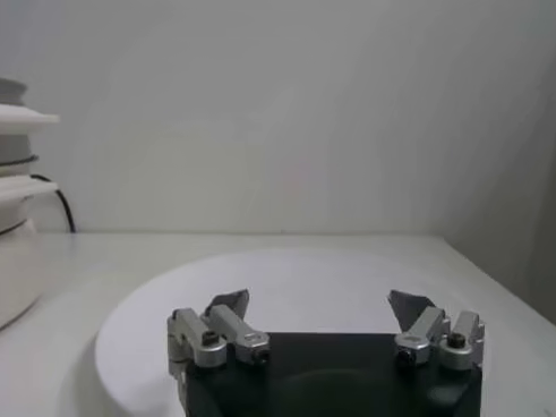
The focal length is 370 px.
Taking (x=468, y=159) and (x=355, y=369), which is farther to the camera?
(x=468, y=159)

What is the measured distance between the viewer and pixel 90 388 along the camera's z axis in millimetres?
274

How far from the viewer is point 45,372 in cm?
29.2

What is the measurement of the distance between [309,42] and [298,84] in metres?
0.065

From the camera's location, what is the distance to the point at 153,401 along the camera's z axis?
23.7cm

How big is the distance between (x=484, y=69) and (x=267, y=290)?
0.486m

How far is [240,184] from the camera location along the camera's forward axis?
63.2 centimetres

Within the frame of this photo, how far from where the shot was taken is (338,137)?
60.6 cm

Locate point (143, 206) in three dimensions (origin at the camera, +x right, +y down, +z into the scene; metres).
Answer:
(-0.229, -0.003, 0.650)

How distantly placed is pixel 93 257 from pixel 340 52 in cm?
47.6

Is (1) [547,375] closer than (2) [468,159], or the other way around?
(1) [547,375]

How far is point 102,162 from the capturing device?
2.087ft

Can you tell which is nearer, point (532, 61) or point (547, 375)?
point (547, 375)

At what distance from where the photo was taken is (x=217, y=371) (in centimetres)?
13.9

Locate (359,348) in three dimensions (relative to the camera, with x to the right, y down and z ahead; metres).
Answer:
(0.034, 0.058, 0.152)

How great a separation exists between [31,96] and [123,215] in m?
0.235

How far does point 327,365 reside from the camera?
14.0cm

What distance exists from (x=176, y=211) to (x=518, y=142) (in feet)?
1.935

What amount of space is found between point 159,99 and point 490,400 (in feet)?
1.914

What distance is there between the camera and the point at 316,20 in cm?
56.6

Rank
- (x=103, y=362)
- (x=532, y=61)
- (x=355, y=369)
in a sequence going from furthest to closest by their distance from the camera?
(x=532, y=61) → (x=103, y=362) → (x=355, y=369)

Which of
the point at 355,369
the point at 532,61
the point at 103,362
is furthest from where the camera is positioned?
the point at 532,61

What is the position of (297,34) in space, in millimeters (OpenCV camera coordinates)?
(30, -269, 572)
